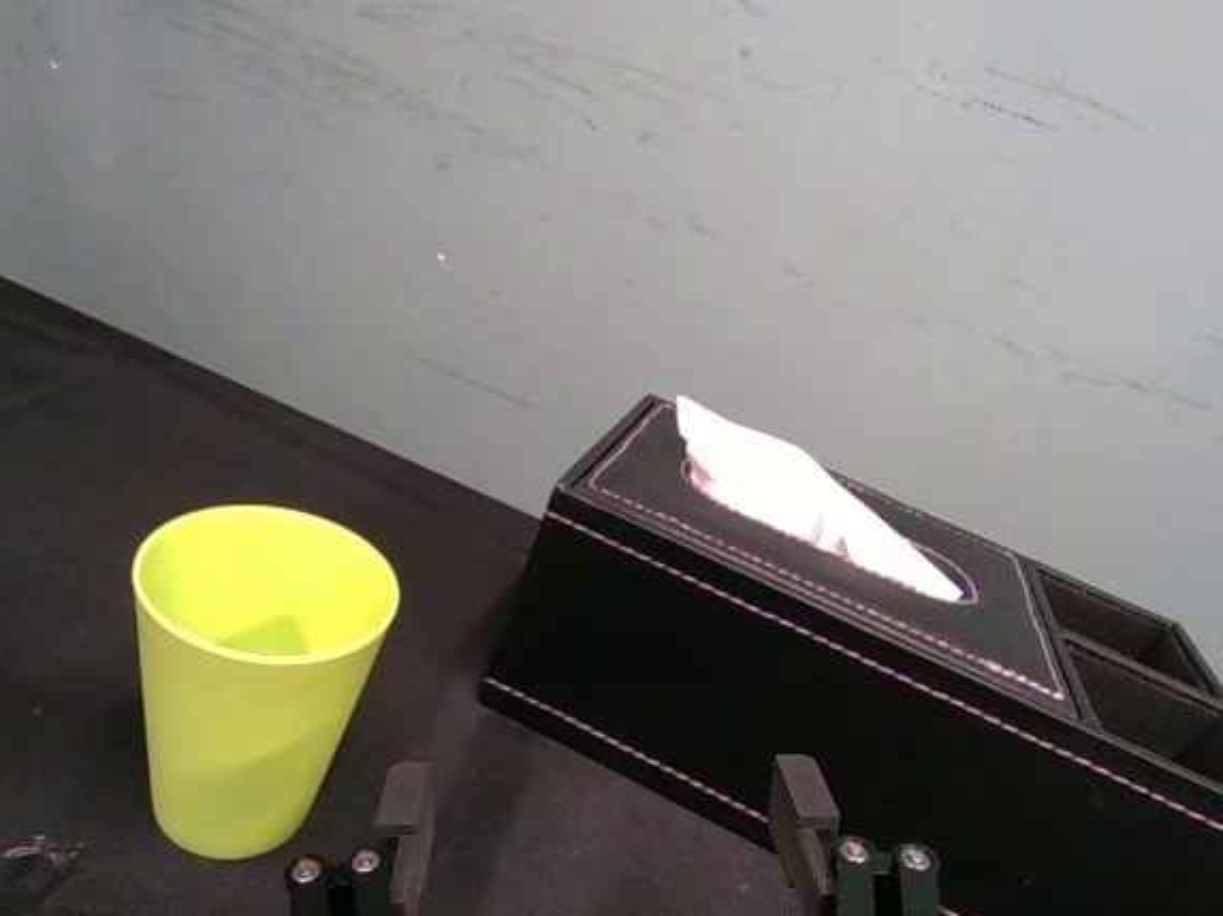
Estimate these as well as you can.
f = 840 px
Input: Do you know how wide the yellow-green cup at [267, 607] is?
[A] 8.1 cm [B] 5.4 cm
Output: B
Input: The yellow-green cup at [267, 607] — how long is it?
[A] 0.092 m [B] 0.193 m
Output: A
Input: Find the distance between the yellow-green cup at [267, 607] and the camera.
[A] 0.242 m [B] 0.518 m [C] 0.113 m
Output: A
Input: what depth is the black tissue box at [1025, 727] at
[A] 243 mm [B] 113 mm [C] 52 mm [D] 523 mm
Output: A
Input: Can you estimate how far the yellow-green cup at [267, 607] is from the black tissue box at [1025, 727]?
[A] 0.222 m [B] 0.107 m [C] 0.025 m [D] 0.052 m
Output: A
